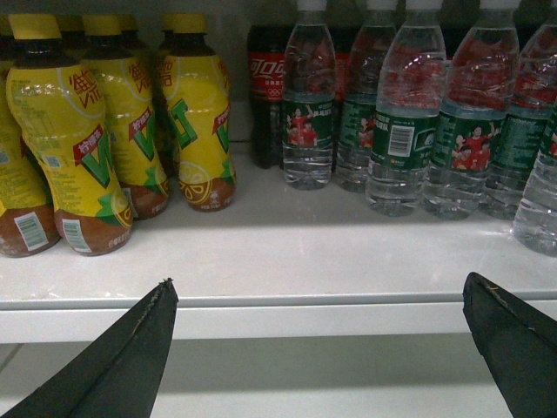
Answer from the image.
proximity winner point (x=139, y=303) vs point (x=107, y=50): point (x=139, y=303)
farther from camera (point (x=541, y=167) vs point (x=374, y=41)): point (x=374, y=41)
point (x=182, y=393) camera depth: 481 millimeters
